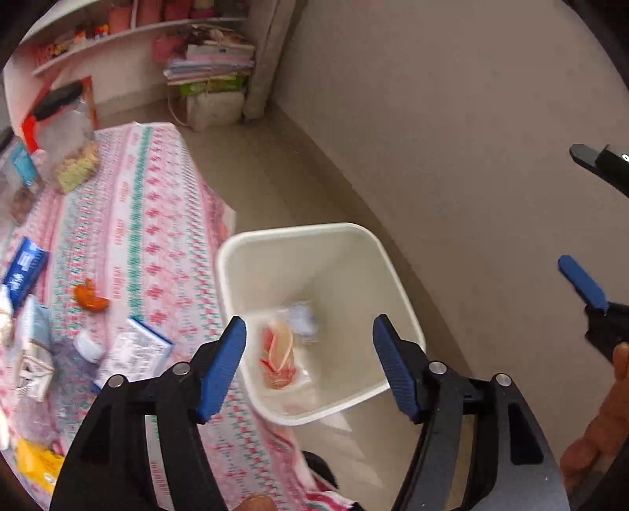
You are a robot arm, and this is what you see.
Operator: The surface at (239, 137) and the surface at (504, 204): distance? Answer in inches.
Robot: 34.4
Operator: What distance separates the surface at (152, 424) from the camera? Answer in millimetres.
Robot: 154
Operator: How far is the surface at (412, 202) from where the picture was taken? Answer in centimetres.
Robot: 52.7
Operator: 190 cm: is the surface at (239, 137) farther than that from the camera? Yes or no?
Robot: no
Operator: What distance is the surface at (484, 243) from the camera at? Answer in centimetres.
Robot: 40.0
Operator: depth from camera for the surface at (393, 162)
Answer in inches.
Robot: 21.1
